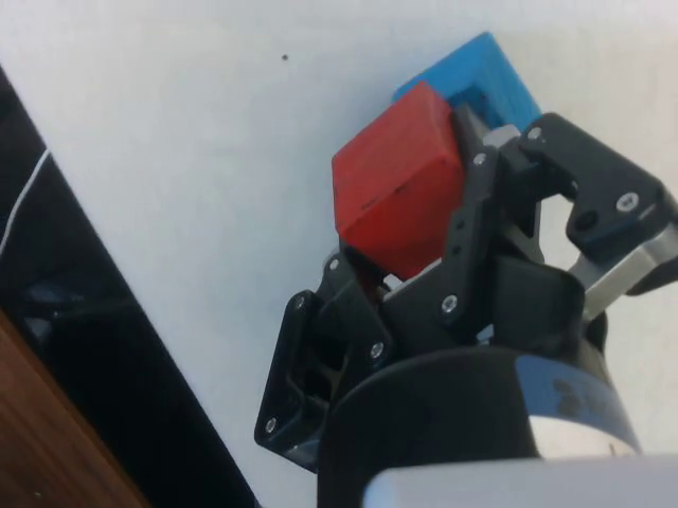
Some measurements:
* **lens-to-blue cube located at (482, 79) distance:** 0.254 m
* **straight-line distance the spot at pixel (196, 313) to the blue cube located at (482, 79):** 0.285 m
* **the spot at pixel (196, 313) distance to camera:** 0.464 m
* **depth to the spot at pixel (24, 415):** 0.718 m
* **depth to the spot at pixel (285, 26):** 0.305 m
